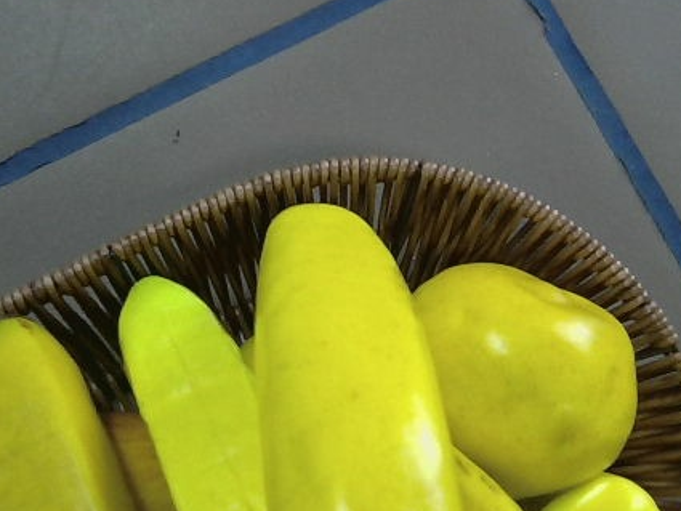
Is pixel 433,486 less than 0.31 m from the camera? Answer yes or no.
=> Yes
Is pixel 383,380 less than 0.06 m from the camera? Answer yes or no.
=> No
Is pixel 186,58 less than 0.1 m from the camera? Answer yes or no.
=> No
